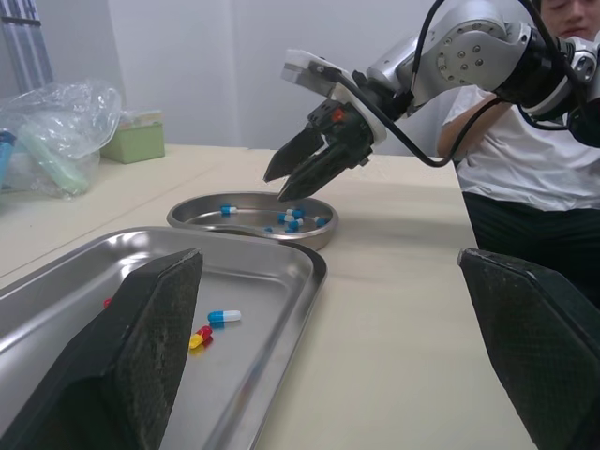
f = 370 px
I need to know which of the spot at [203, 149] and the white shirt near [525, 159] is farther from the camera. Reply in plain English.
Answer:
The more distant is the white shirt near [525, 159].
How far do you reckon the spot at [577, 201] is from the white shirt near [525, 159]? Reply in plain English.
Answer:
That's roughly 16.1 centimeters.
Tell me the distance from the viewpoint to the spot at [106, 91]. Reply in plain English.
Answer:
Depth: 64.5 centimeters.
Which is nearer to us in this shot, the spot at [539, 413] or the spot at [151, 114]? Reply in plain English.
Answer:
The spot at [539, 413] is in front.
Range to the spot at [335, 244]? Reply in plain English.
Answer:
The camera is 36.3 centimeters from the spot at [335, 244].
